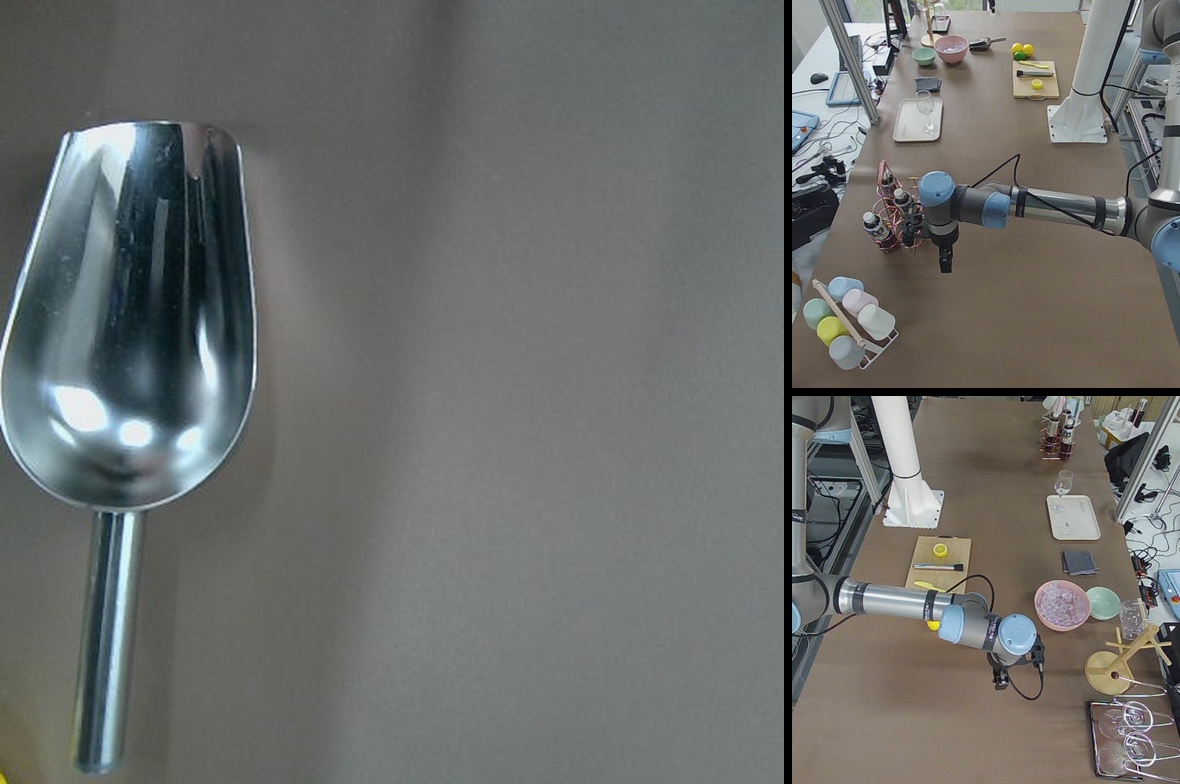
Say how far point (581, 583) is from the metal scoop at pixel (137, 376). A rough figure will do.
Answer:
about 185 mm
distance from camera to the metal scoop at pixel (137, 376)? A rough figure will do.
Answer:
about 281 mm
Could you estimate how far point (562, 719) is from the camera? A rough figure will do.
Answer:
about 298 mm
